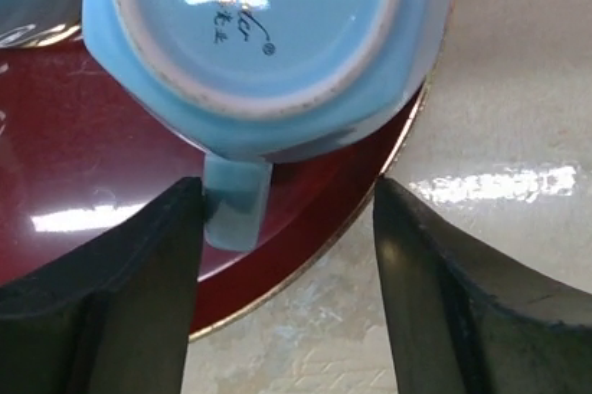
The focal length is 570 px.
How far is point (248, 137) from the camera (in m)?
0.10
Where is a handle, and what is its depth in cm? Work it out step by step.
Pixel: (235, 186)
Edges: (206, 200), (266, 209)
Apparent span = √((266 - 206)² + (209 - 200)²) = 61 px
Physical span ≈ 1.5 cm
Depth = focal length × physical span / apparent span = 570 × 1.5 / 61 = 14.0 cm
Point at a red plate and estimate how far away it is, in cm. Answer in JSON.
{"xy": [59, 157], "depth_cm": 21.5}
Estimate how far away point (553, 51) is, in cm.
20.4
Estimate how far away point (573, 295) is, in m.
0.07
